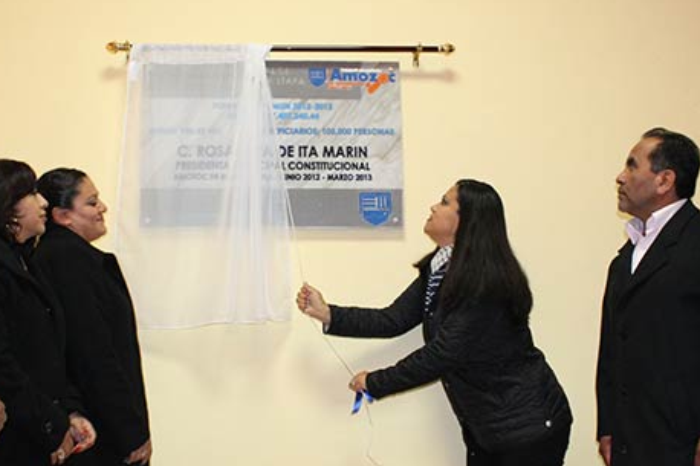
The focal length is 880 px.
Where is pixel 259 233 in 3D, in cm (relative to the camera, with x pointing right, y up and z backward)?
(-30, 0, -290)

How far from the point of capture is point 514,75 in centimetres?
314

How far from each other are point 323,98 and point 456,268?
2.62 ft

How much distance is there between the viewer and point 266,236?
2.92 meters

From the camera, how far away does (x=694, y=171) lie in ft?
8.02

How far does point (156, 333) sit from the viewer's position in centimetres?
290

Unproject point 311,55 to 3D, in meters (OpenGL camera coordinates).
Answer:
(-0.14, 0.61, -3.05)

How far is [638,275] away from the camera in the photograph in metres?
2.34

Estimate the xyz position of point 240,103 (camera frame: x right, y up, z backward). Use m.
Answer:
(-0.37, 0.44, -2.94)

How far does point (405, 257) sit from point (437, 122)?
48 cm

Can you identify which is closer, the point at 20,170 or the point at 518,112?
the point at 20,170

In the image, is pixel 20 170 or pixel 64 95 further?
pixel 64 95

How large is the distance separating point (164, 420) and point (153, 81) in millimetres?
1138

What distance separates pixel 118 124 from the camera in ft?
9.76

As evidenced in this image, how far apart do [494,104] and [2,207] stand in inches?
68.7

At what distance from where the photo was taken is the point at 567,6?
3.19 metres

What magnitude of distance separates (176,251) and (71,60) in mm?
770

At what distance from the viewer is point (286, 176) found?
9.79ft

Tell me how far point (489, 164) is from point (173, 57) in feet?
3.76

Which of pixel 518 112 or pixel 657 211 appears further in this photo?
pixel 518 112

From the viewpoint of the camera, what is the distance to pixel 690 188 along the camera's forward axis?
8.00ft
